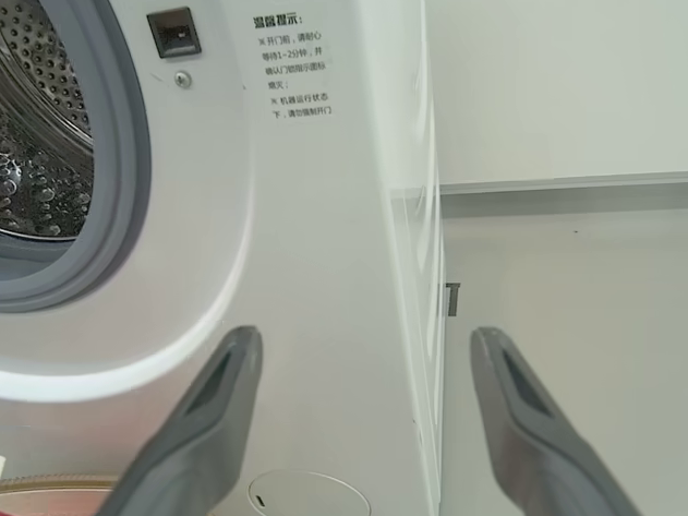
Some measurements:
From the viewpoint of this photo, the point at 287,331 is 338 mm away.
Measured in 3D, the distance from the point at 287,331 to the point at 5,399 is 261 mm.
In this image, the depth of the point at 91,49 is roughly 278 mm.
